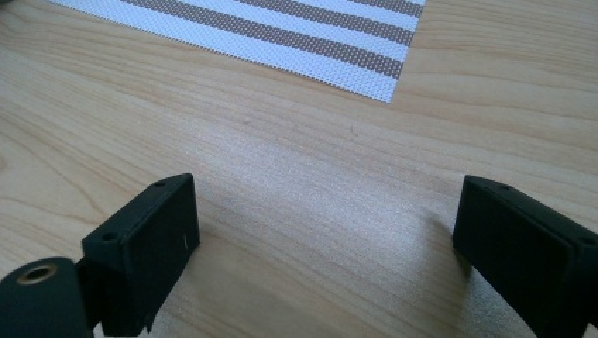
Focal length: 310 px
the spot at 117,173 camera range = 4 inches.
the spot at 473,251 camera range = 3 inches.
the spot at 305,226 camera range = 4 inches.
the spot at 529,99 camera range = 5 inches.
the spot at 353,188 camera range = 4 inches.
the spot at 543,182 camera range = 4 inches.
